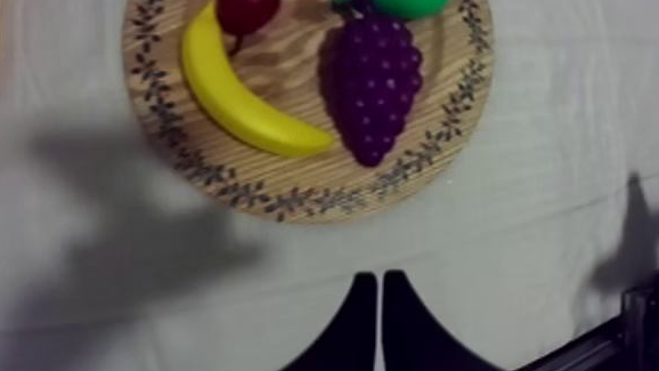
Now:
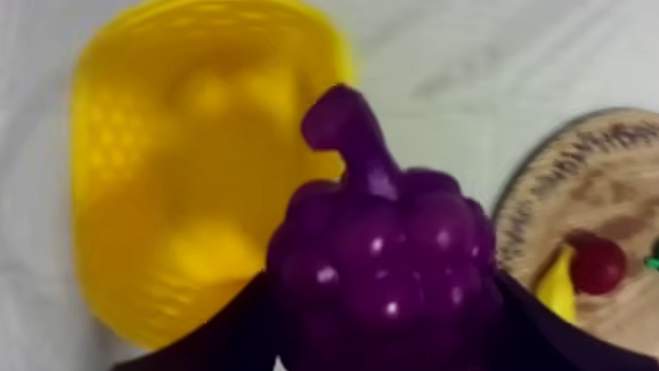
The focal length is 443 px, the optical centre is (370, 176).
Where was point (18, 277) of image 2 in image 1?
out of view
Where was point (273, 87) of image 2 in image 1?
out of view
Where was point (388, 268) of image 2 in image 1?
moved
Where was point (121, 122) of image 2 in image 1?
out of view
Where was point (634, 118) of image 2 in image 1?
out of view
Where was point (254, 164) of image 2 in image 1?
out of view
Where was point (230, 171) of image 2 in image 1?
out of view
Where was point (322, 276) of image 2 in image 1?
out of view
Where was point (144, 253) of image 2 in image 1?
out of view
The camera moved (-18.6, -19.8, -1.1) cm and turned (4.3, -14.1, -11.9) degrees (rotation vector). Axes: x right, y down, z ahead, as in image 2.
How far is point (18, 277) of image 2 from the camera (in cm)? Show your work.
Match in image 1: out of view, so can't triangulate
Estimated depth: about 35.6 cm
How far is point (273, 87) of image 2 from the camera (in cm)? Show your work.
Match in image 1: out of view, so can't triangulate
Estimated depth: about 35.0 cm
